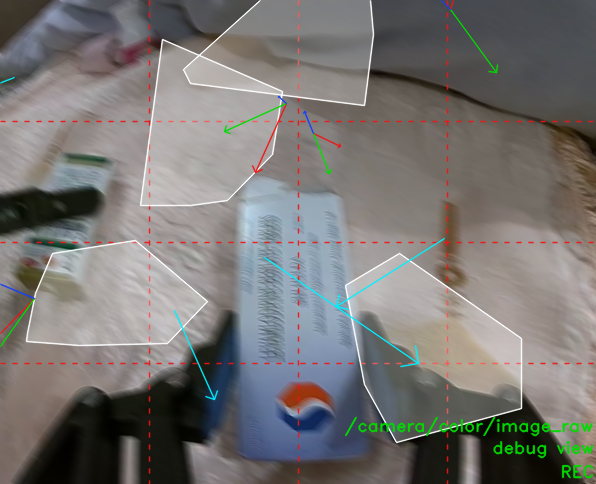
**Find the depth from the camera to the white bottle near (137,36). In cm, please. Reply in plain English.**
25.8 centimeters or so.

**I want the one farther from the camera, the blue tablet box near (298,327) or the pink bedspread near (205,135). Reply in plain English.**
The more distant is the pink bedspread.

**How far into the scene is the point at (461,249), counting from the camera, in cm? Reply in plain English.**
I'd say 12.1 centimeters.

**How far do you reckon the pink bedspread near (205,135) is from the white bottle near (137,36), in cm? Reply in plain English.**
I get 21.8 centimeters.

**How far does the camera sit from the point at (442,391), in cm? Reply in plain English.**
Approximately 6.5 centimeters.

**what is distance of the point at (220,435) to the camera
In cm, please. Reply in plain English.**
Estimated at 10.0 centimeters.

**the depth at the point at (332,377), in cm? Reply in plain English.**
Maybe 9.4 centimeters.

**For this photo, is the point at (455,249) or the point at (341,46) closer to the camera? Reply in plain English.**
The point at (455,249) is the nearer one.

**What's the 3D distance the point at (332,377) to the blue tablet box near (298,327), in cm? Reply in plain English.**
They're about 2.2 centimeters apart.

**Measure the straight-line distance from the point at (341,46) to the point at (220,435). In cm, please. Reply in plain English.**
Straight line: 21.7 centimeters.

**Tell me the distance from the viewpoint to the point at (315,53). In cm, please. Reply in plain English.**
Roughly 17.8 centimeters from the viewpoint.

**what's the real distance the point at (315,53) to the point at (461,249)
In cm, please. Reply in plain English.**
Somewhere around 15.9 centimeters.

